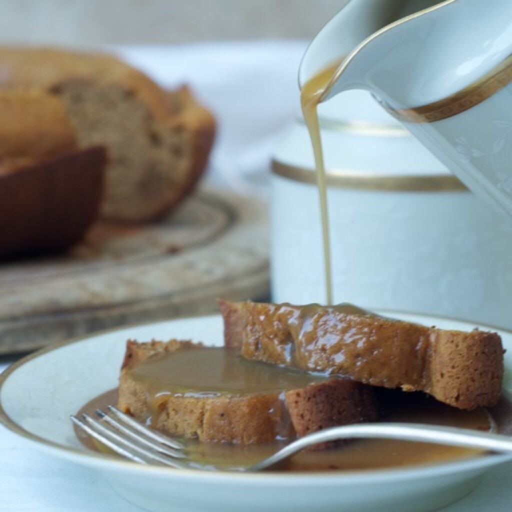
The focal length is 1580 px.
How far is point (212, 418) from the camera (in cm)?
51.3
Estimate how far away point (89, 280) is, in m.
0.841
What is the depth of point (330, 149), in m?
0.705
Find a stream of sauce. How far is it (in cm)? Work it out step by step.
Pixel: (313, 128)
Edge pixels: (315, 77), (329, 304)
Size in pixels = √((329 − 315)² + (304 − 77)²) = 227 px
Real size ≈ 8.3 cm
Depth = focal length × real size / size in pixels = 1580 × 8.3 / 227 = 57.8 cm
